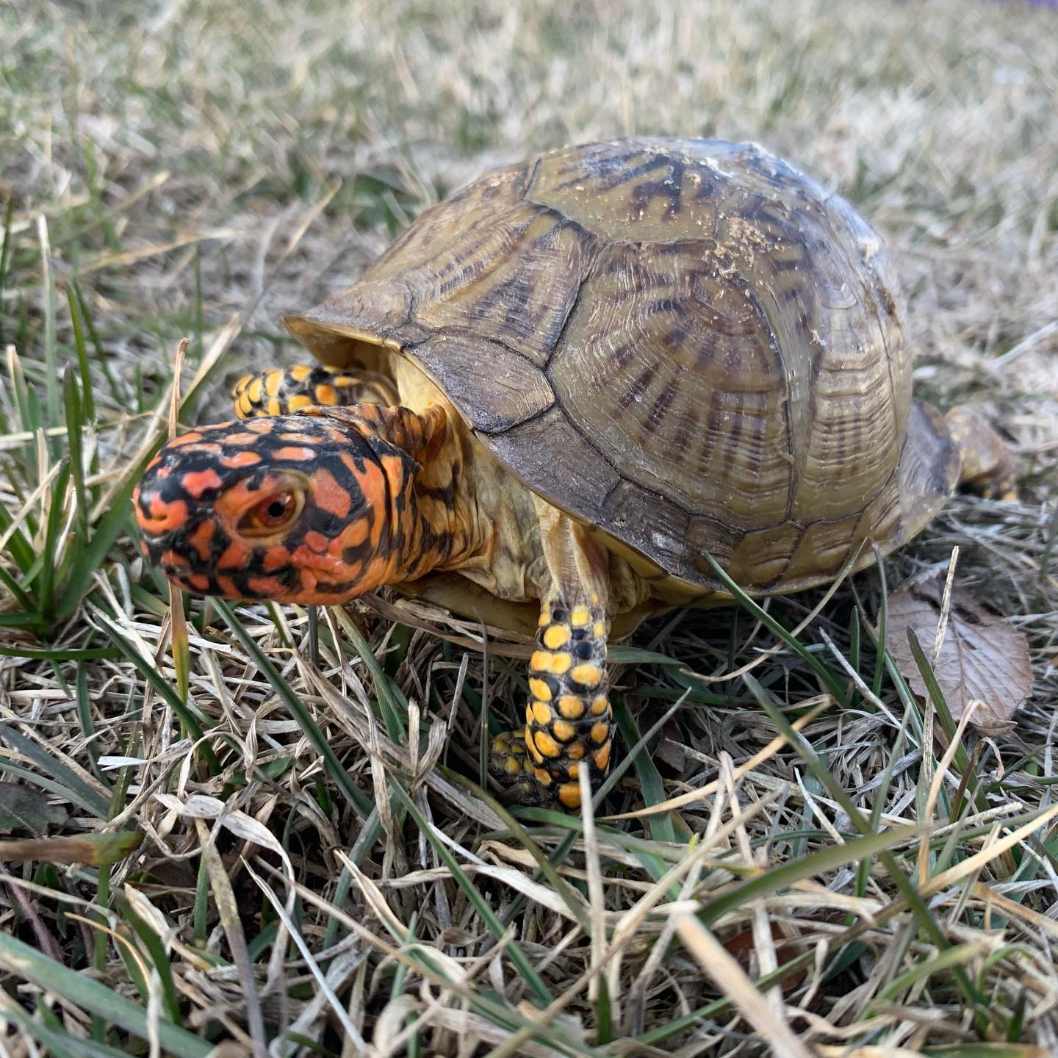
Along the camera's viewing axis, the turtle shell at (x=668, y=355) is 18.0 cm out.
